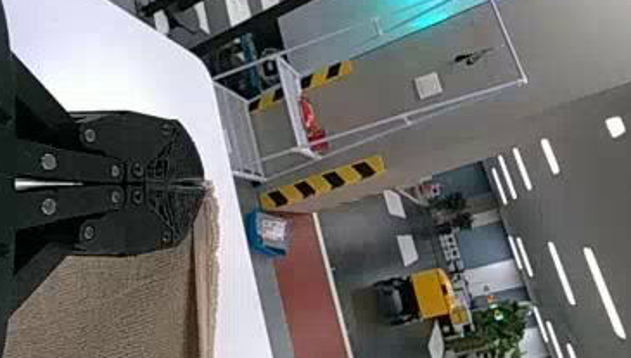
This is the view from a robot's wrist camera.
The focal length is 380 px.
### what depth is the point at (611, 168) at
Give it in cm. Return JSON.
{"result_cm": 377.4}

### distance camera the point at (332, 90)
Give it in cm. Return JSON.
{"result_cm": 225.7}

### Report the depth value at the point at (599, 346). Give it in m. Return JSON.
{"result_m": 6.409}

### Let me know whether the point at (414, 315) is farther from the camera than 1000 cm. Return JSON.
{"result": false}

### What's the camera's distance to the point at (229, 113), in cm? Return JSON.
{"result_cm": 219.1}

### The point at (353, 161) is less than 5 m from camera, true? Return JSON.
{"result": true}

